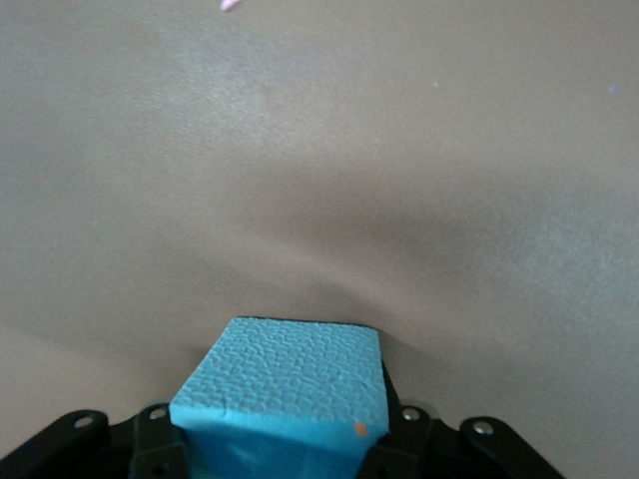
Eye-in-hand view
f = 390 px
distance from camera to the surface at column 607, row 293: 14.8 centimetres.
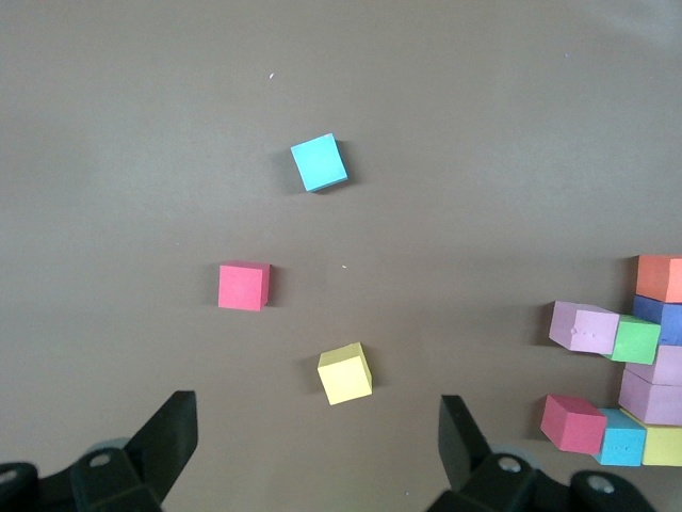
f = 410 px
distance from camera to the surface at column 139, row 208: 61.3 centimetres.
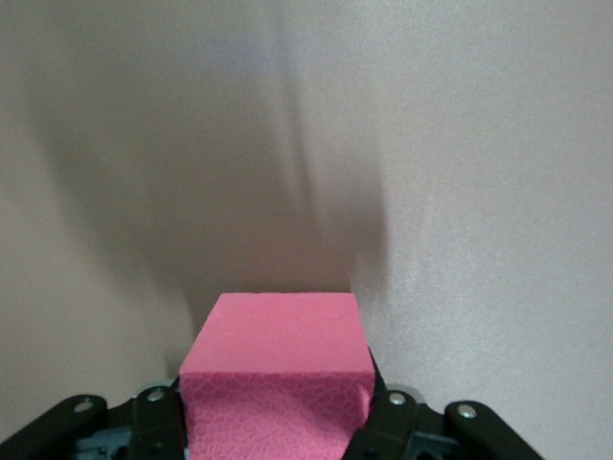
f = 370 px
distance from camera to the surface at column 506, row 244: 16.1 centimetres.
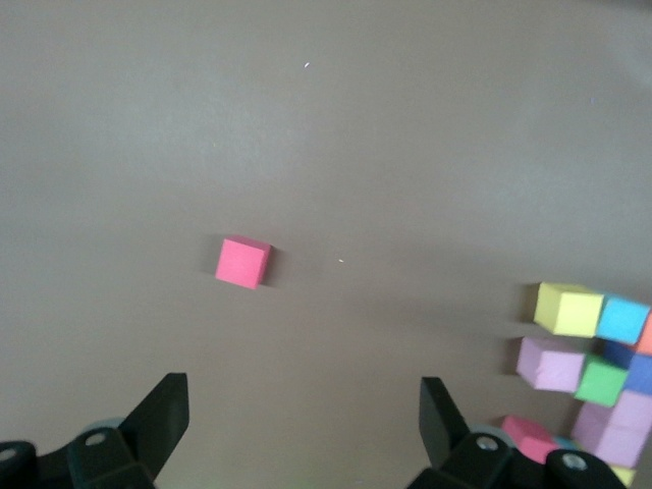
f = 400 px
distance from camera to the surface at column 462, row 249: 61.4 centimetres.
